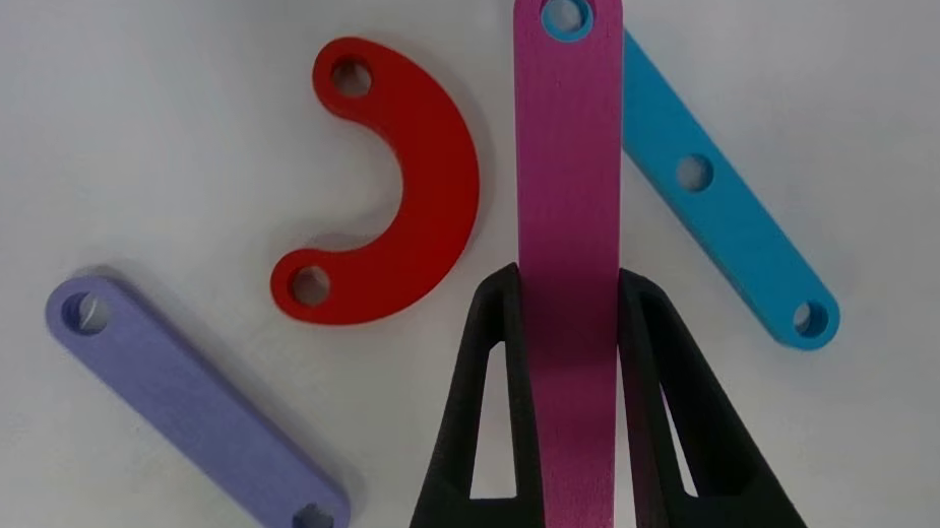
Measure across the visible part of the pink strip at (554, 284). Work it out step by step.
Physical size ≈ 1.8 cm
Endpoints: (521, 284), (618, 284)
Size in the image = 618 − 521 = 97 px
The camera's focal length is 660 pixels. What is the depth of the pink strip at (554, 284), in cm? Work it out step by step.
Depth = focal length × physical size / size in the image = 660 × 1.8 / 97 = 12.2 cm
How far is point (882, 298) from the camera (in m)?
0.184
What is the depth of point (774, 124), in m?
0.177
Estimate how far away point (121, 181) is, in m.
0.156
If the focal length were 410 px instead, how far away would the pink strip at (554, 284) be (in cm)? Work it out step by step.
Depth = focal length × physical size / size in the image = 410 × 1.8 / 97 = 7.6 cm
